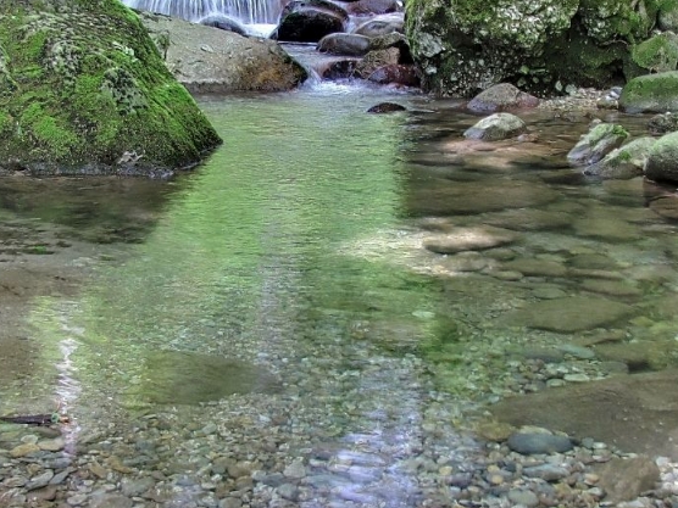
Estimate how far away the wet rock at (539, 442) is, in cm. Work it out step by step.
Edges: (506, 440), (572, 440)
Actual size ≈ 20.3 cm
Size in pixels = 572 − 506 = 66 px
Focal length ≈ 910 px
Distance from the camera = focal length × actual size / size in pixels = 910 × 20.3 / 66 = 279.9 cm
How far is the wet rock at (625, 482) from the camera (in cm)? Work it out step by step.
Edges: (598, 479), (660, 479)
Actual size ≈ 17.7 cm
Size in pixels = 660 − 598 = 62 px
Distance from the camera = focal length × actual size / size in pixels = 910 × 17.7 / 62 = 259.8 cm
